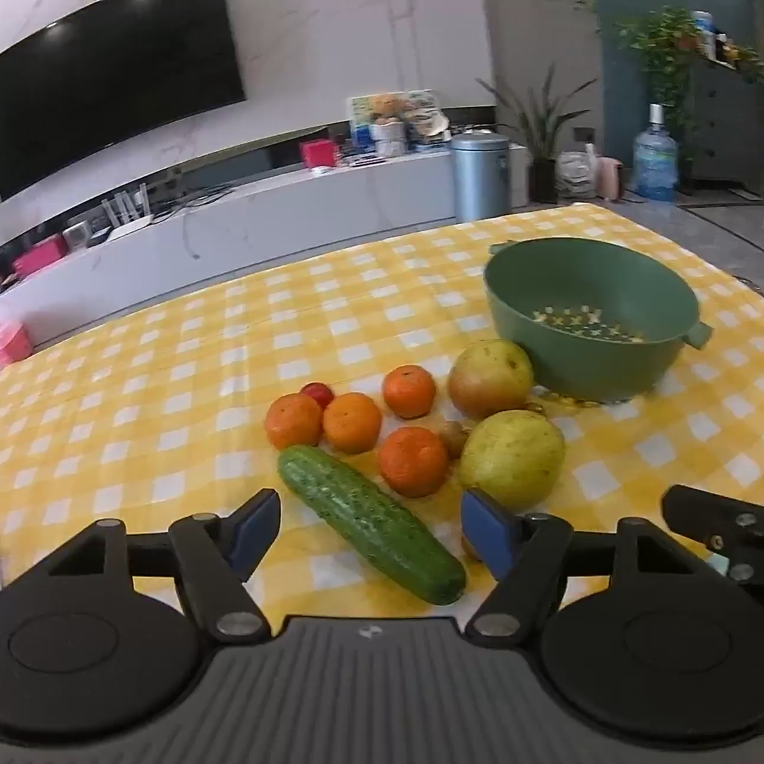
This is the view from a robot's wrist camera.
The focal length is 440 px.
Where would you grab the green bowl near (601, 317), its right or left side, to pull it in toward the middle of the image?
Left

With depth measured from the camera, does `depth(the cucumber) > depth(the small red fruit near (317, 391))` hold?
No

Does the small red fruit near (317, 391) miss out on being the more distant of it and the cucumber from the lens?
No

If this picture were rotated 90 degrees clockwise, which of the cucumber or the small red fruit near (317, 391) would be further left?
The cucumber

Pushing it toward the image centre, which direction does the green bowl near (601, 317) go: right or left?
Left

